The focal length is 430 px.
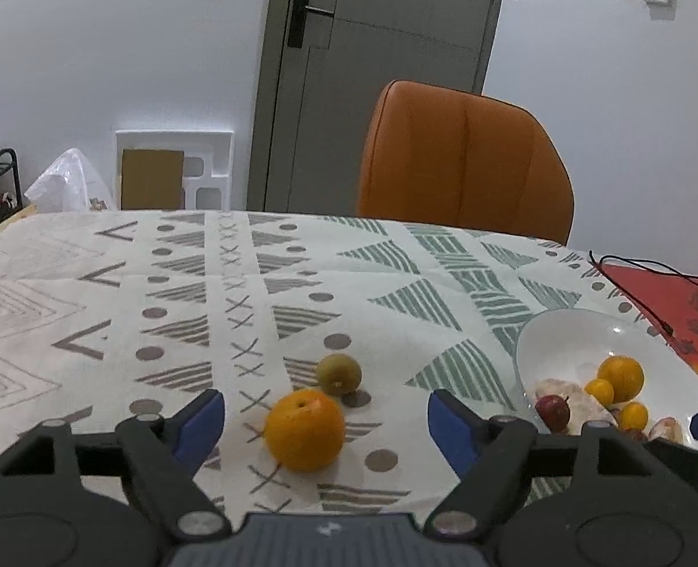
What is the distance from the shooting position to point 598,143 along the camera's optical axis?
1.05 metres

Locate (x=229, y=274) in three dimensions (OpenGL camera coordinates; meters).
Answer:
(-0.100, 0.008, -0.355)

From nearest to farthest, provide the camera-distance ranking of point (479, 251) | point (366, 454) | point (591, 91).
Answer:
point (366, 454) → point (479, 251) → point (591, 91)

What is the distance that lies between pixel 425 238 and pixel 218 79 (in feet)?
4.23

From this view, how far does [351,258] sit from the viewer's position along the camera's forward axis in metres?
0.41

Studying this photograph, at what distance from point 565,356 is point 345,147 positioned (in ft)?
4.83

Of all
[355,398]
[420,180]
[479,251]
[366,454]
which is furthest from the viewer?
[420,180]

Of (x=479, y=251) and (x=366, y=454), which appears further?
(x=479, y=251)

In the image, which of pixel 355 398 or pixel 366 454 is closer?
pixel 366 454

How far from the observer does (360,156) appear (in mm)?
1677

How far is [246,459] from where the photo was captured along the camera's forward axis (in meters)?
0.21

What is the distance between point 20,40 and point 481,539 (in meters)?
1.89

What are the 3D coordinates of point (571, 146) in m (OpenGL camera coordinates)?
(0.688, 0.424, -1.161)

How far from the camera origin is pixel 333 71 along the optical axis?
148.2 centimetres

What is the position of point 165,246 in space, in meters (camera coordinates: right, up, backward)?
(-0.170, 0.035, -0.374)

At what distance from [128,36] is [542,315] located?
1.61 meters

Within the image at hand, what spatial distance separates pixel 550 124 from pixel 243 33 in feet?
3.63

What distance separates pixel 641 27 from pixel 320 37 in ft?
3.58

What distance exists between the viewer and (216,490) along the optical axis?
0.19m

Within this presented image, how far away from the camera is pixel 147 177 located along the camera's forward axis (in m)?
1.47

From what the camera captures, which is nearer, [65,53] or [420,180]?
[420,180]

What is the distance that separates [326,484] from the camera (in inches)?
8.07

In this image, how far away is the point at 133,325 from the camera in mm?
272
